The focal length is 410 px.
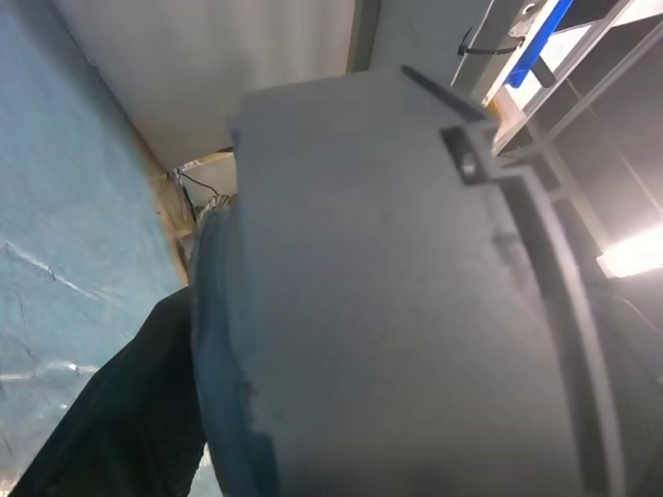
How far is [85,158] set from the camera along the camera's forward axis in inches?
15.56

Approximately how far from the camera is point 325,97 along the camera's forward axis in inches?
2.80

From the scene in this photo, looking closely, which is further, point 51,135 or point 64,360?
point 51,135

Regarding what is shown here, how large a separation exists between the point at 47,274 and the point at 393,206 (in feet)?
0.827

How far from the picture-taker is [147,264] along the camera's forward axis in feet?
1.471

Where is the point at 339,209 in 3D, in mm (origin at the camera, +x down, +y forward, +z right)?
(-6, 60, 1)

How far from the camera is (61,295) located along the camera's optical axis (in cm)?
24.3

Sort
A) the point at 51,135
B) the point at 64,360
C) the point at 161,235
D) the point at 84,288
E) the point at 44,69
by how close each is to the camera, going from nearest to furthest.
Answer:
the point at 64,360 < the point at 84,288 < the point at 51,135 < the point at 44,69 < the point at 161,235

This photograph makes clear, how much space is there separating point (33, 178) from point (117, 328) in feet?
0.392

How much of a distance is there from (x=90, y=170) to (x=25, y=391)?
0.277m

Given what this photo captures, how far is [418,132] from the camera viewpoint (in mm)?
65

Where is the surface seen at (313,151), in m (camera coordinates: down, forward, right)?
(-0.016, 0.065, -0.003)

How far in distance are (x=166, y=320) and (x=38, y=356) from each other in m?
0.180

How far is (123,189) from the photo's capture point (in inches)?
19.11

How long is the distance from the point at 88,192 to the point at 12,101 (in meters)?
0.093

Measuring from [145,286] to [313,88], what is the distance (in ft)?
1.278

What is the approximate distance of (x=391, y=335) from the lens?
0.057 meters

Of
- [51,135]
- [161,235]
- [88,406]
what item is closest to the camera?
[88,406]

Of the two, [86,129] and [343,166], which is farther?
[86,129]

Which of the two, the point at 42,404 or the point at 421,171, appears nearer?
the point at 421,171

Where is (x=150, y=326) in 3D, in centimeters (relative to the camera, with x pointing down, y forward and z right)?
(1.3, 7.0, -3.2)

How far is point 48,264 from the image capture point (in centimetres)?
24.1

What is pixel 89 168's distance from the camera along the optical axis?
393mm
